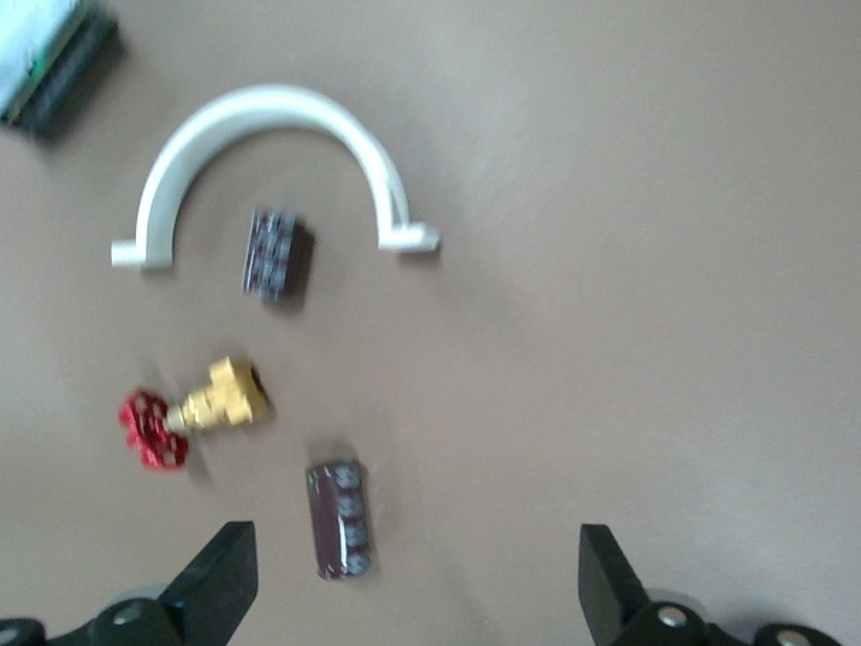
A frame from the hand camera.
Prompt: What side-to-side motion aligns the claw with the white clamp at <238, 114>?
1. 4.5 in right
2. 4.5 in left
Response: 2.

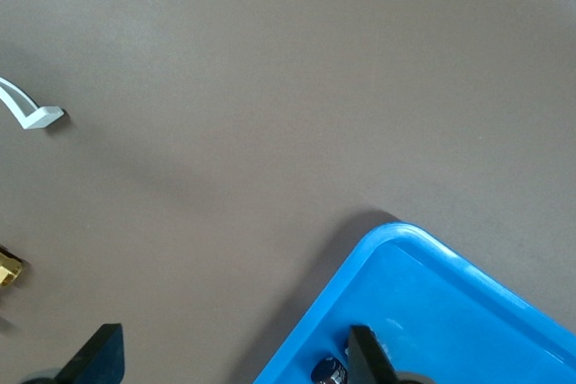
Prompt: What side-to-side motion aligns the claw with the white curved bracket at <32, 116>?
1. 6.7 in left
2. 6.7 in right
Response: 1.

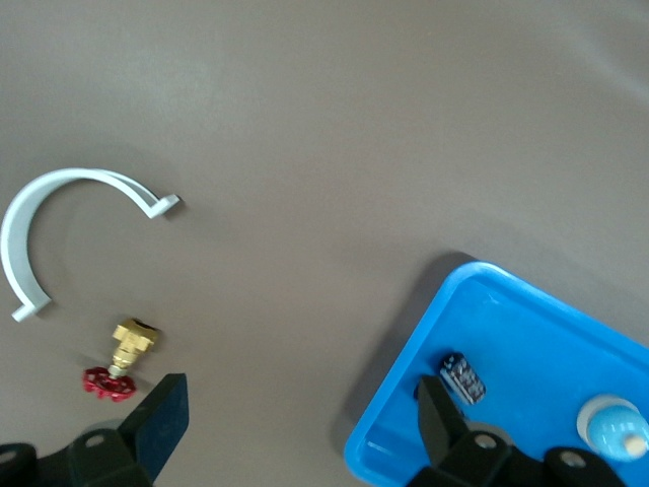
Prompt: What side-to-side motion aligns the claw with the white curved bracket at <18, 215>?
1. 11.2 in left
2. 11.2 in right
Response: 1.

